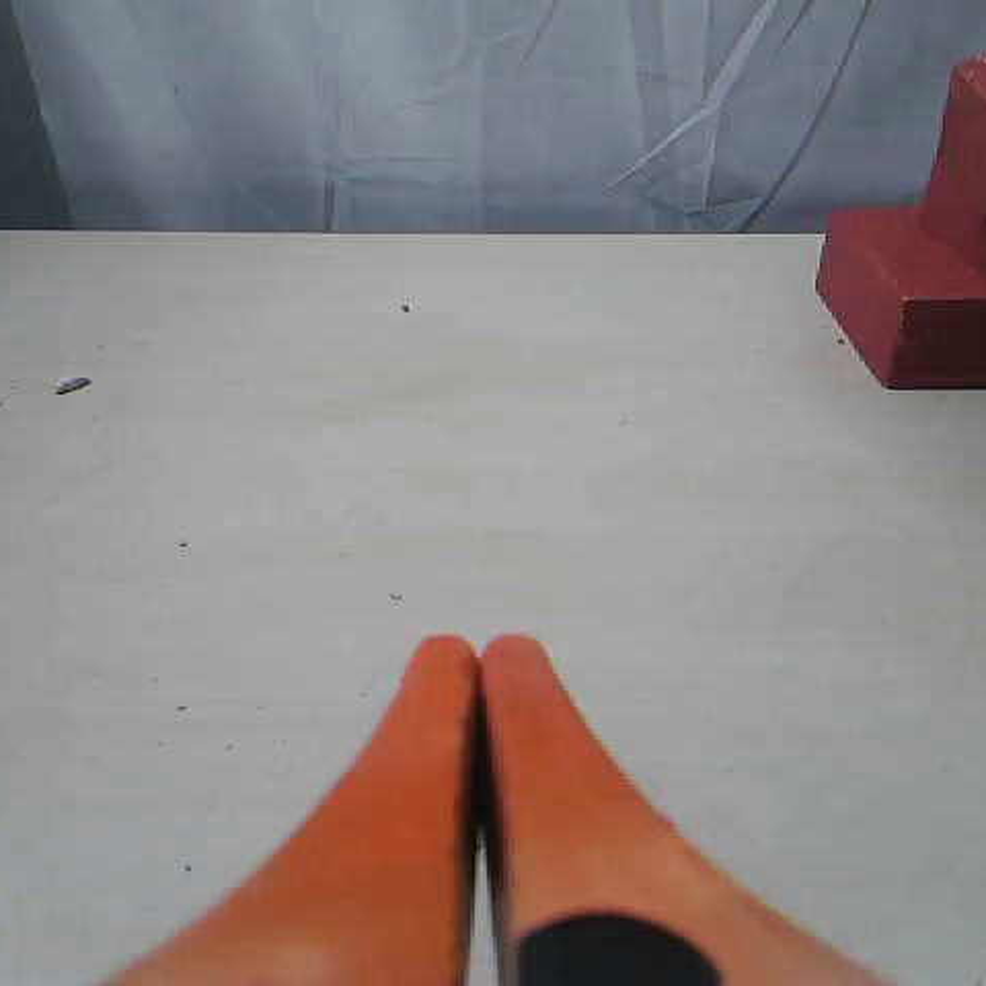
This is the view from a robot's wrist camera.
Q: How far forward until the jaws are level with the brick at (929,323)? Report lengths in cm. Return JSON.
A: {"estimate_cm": 37.4}
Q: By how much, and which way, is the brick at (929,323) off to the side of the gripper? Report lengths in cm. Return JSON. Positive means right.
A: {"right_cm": 21.8}
